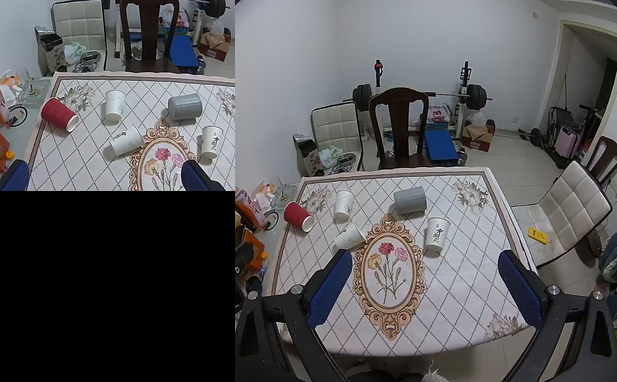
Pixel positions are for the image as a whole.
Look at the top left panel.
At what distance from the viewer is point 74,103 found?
614 mm

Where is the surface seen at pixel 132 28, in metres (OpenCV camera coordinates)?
(0.204, -0.853, 2.237)

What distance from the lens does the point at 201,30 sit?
75.87 inches

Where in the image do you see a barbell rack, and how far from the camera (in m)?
(196, 22), 1.871 m

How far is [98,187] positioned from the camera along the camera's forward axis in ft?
1.374

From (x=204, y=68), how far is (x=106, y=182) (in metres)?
1.727

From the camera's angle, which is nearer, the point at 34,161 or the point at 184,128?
the point at 34,161

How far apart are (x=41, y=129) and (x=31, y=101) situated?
0.458 feet

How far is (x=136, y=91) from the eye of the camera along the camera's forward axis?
0.644 meters

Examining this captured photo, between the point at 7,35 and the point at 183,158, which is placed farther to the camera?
the point at 7,35

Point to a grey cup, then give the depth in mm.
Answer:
[185, 106], 513 mm

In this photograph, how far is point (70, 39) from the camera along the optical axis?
4.244 feet

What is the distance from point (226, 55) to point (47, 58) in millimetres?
2050

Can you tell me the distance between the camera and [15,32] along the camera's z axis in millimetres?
758

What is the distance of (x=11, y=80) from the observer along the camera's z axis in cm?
63.7

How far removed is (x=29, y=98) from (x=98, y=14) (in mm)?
830

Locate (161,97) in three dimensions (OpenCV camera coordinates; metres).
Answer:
(0.150, 0.005, 0.623)

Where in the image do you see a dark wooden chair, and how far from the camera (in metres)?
(148, 29), 1.131 metres

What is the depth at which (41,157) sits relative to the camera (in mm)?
475

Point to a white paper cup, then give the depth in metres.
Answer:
[127, 140], 0.456 metres

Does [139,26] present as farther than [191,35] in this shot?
Yes

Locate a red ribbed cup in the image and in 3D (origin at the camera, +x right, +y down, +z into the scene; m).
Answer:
(59,113), at (-0.166, 0.052, 0.508)
